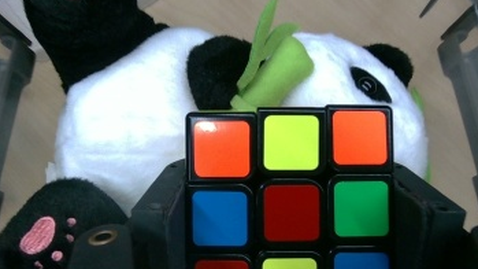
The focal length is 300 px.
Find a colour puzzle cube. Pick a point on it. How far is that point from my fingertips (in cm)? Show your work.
Where the fingertips would meet: pixel (280, 176), depth ≈ 11.2 cm
Colour puzzle cube: pixel (288, 195), depth ≈ 8.2 cm
Ahead = object depth − fingertip depth = 8.2 − 11.2 = -3.0 cm
Right of the fingertips ≈ 0.0 cm
Down from the fingertips ≈ 0.3 cm
Distance = √(ahead² + right² + down²) = √((-3.0)² + 0.0² + 0.3²) = 3.0 cm
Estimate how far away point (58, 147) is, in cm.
14.5
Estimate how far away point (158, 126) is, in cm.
12.8
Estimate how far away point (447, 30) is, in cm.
15.6
